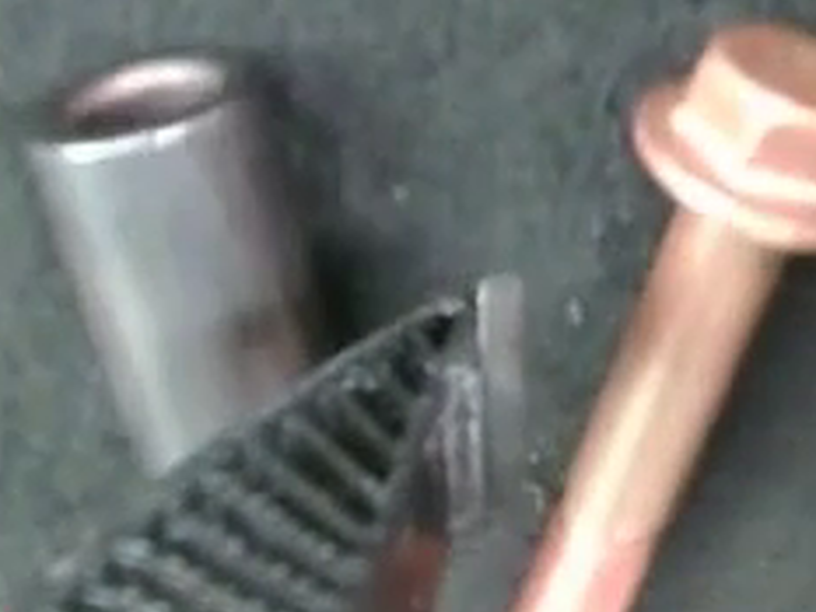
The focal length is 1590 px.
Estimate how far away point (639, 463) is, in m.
0.134
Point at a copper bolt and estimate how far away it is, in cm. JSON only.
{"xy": [688, 417], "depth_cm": 13.2}
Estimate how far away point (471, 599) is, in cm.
14.7
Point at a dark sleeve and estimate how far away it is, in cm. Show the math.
Location: (180, 257)
Endpoints: (78, 291), (321, 201)
Apparent size = sqrt((321 - 78)^2 + (291 - 201)^2) = 259 px
Physical size: about 2.0 cm
Distance = focal length * physical size / apparent size = 1590 * 2.0 / 259 = 12.3 cm
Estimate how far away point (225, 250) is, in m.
0.127
